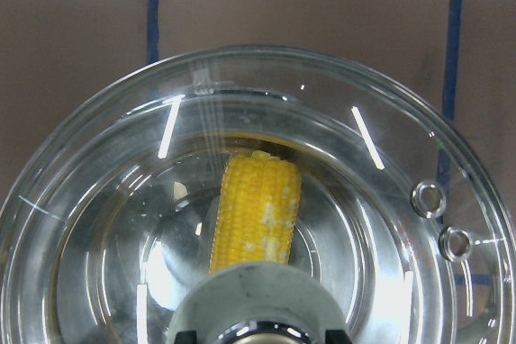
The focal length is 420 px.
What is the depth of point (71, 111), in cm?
34.4
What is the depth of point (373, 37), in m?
0.336
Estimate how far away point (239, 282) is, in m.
0.153
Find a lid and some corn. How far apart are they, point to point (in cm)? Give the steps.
Lid: at (100, 247), depth ≈ 25.5 cm
Corn: at (260, 184), depth ≈ 25.5 cm
Offset across the image ≈ 10.5 cm
Depth offset = 25.5 − 25.5 = 0.0 cm
Total distance = √(offset across the image² + depth offset²) = √(10.5² + 0.0²) = 10.5 cm
